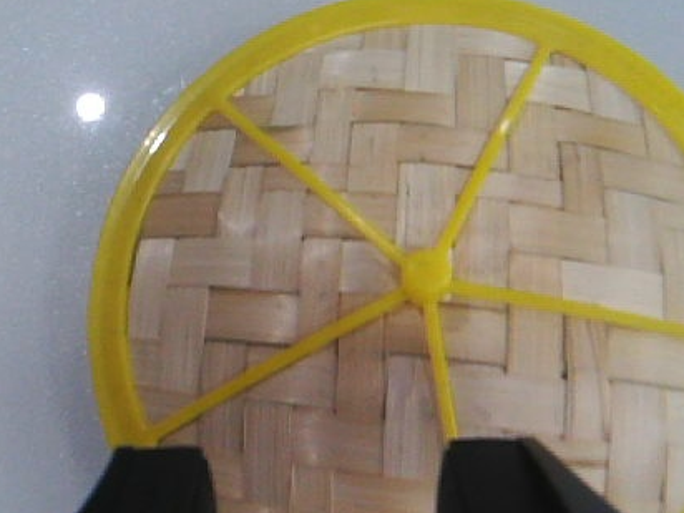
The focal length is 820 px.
Checking the spot at pixel column 14, row 259 against the spot at pixel column 382, row 480, the farther from the camera turns out to be the spot at pixel column 14, row 259.
In this image, the depth of the spot at pixel column 63, row 57 is roughly 31.2 centimeters.
Between the spot at pixel column 606, row 213 and the spot at pixel column 382, row 480, the distance is 10.6 centimeters.
The spot at pixel column 606, row 213 appears at a camera distance of 25.6 centimeters.
The 3D distance between the spot at pixel column 591, row 127 and the spot at pixel column 439, row 20 comes to 6.3 centimeters.
From the lens, the spot at pixel column 591, row 127 is about 26.8 centimeters away.
